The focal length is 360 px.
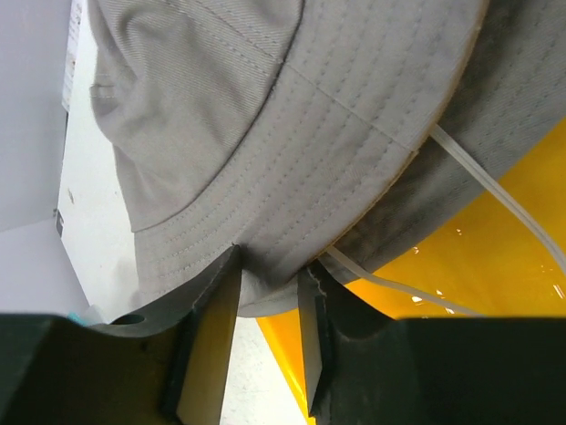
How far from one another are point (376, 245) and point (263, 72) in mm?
72

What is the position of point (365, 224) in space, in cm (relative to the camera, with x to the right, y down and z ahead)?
(2.9, 0.4, 12.6)

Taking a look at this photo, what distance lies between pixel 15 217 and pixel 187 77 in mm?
939

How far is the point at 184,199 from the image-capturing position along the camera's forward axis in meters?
0.155

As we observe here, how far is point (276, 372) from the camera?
322 mm

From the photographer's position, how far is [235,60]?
126mm

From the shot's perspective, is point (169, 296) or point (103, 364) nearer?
point (103, 364)

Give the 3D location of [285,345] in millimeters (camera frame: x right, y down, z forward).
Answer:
(1, 71, 189)

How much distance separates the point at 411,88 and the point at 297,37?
40mm

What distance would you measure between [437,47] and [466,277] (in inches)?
4.50

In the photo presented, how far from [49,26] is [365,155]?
0.551m

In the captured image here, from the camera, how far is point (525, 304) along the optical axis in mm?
150

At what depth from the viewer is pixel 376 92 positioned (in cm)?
9.9

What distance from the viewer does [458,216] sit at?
16.1 cm

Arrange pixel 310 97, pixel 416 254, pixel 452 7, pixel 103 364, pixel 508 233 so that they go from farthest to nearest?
1. pixel 416 254
2. pixel 508 233
3. pixel 310 97
4. pixel 452 7
5. pixel 103 364

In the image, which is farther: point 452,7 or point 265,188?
point 265,188

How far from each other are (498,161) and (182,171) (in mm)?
115

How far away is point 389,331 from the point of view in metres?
0.037

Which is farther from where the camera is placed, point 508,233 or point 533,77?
point 508,233

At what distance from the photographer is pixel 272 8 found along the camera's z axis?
0.115 m

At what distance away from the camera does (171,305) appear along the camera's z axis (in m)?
0.085

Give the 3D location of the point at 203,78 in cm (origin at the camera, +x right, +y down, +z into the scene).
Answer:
(-3.0, -5.1, 13.5)

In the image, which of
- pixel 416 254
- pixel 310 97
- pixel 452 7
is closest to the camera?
pixel 452 7
